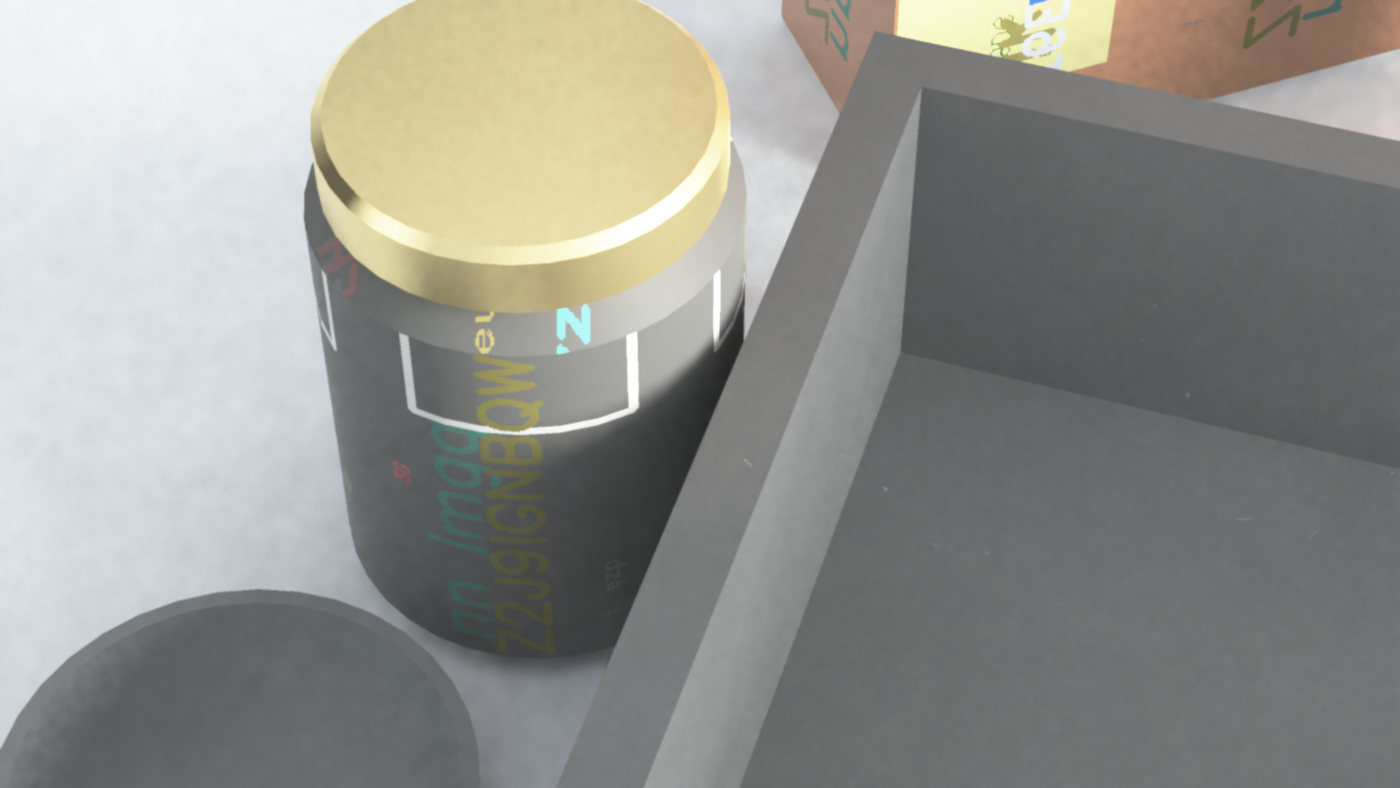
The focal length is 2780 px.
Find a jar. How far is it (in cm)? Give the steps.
Pixel: (522, 304)
Edge pixels: (320, 329), (743, 329)
Size in pixels = 743 - 320 = 423 px
Physical size ≈ 7.2 cm
Distance = focal length · physical size / size in pixels = 2780 · 7.2 / 423 = 47.3 cm
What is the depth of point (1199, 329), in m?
0.530
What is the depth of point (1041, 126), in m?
0.505
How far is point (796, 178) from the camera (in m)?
0.599
